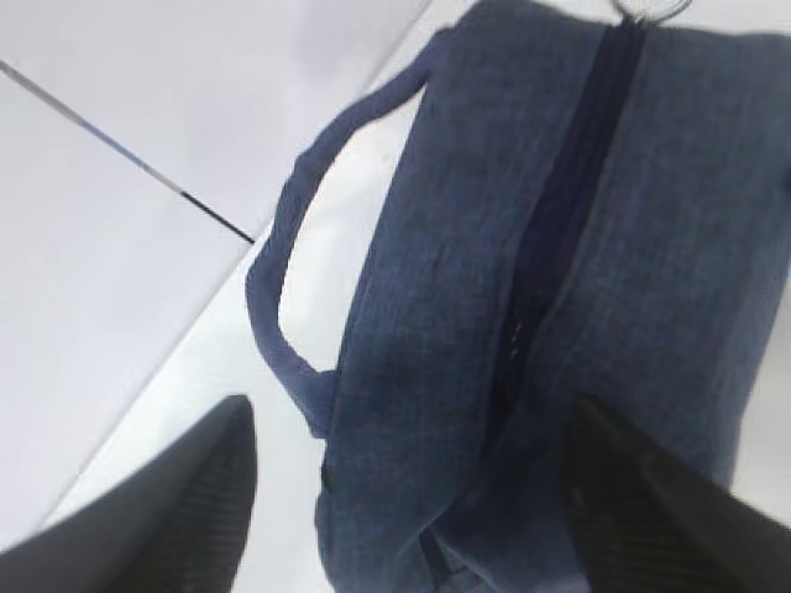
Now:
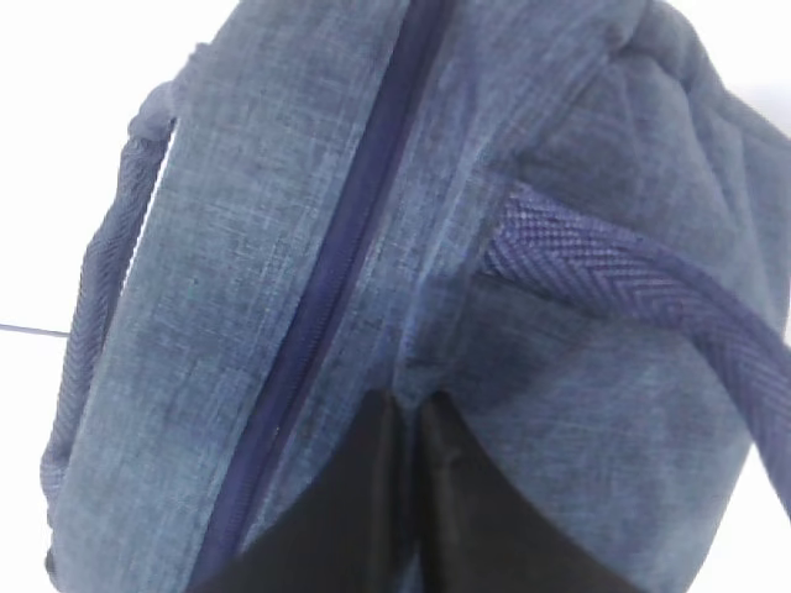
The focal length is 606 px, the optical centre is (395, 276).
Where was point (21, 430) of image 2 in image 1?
[76, 263]
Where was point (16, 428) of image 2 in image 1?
[73, 259]
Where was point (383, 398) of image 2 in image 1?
on the gripper
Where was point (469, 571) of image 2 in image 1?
on the gripper
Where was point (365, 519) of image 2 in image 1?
on the gripper
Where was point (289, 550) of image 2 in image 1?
on the gripper
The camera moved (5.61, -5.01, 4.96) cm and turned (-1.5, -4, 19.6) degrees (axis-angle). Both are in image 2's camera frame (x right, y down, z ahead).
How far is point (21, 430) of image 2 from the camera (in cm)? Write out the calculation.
Same point in image 1: (76, 263)
Lens distortion: small
With the camera's turn undone = (76, 263) rotated by (1.5, 4, -19.6) degrees = (139, 345)
Shift in x = 139 - 21 = 118 px
Pixels from centre = 139 - 395 = -256 px
Depth = (focal length · move right - pixels from centre · move ahead) / shift = (606 · 5.61 - (-256) · 4.96) / 118 = (3399.66 - (-1269.76)) / 118 = 4669.42 / 118 = 39.6 cm
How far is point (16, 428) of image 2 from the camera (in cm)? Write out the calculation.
Same point in image 1: (73, 259)
Lens distortion: small
With the camera's turn undone = (73, 259) rotated by (1.5, 4, -19.6) degrees = (135, 343)
Shift in x = 135 - 16 = 119 px
Pixels from centre = 135 - 395 = -260 px
Depth = (focal length · move right - pixels from centre · move ahead) / shift = (606 · 5.61 - (-260) · 4.96) / 119 = (3399.66 - (-1289.6)) / 119 = 4689.26 / 119 = 39.4 cm
